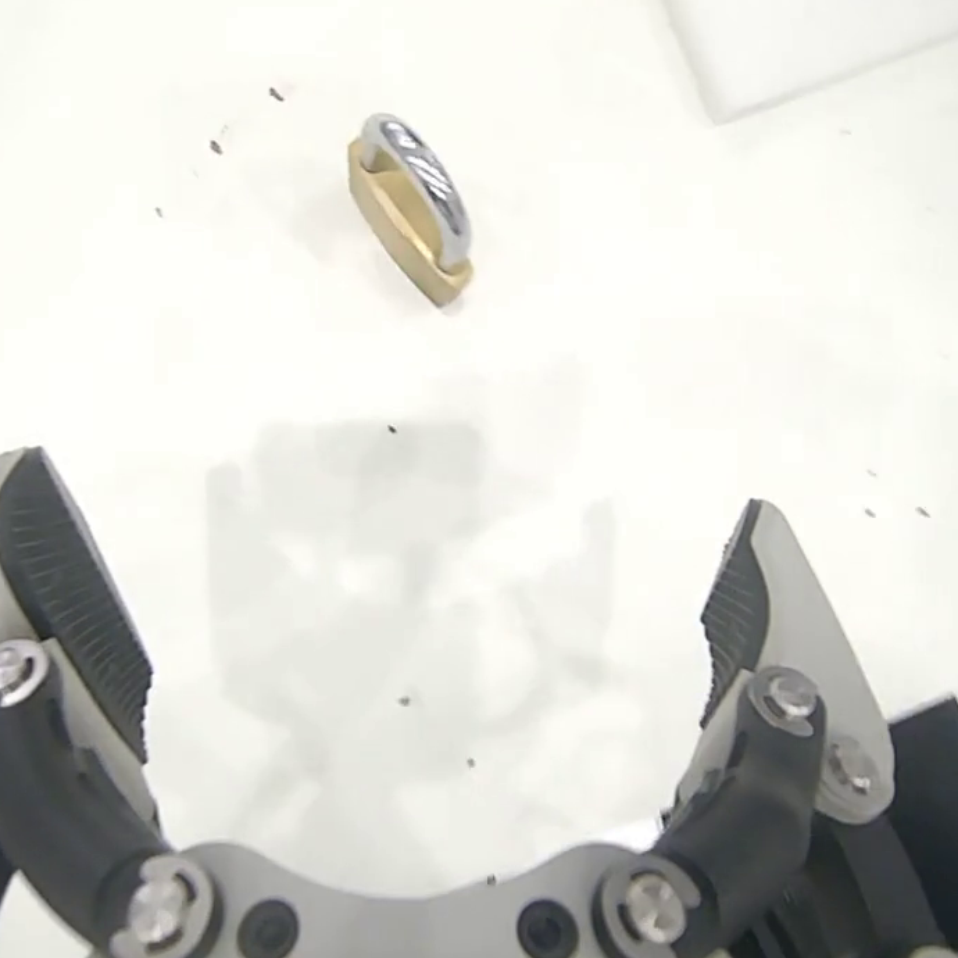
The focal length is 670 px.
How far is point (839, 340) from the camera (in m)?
0.217
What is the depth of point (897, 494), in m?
0.224
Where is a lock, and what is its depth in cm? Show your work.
Location: (410, 210)
Opposite edges: (362, 128), (466, 285)
Span in pixels = sqrt((466 - 362)^2 + (285 - 128)^2) = 188 px
True span: about 5.0 cm
Depth = focal length * true span / span in pixels = 670 * 5.0 / 188 = 17.8 cm
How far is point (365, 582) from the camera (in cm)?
21.4
